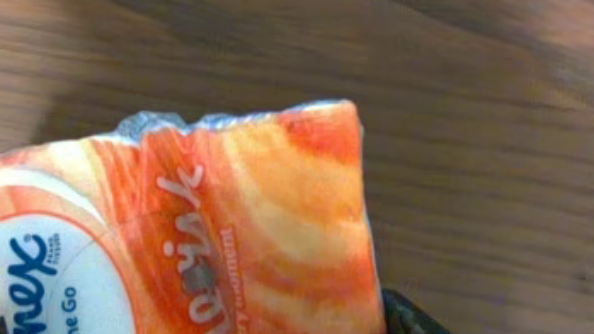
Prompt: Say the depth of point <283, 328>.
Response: 8.1 centimeters

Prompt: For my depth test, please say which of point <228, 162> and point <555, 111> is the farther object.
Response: point <555, 111>

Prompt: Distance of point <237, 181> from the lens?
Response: 8.0 centimeters

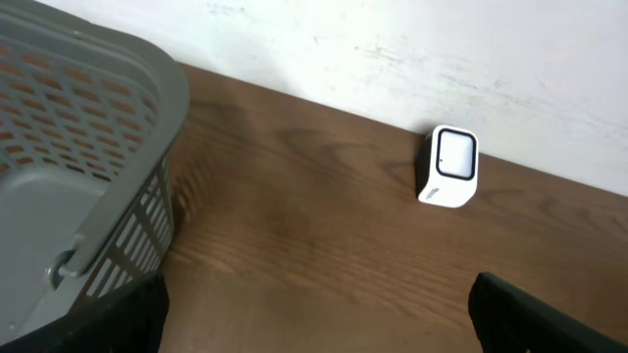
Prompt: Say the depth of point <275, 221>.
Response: 49.7 centimeters

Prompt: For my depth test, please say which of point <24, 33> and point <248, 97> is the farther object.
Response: point <248, 97>

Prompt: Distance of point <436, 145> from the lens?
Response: 53.6 centimeters

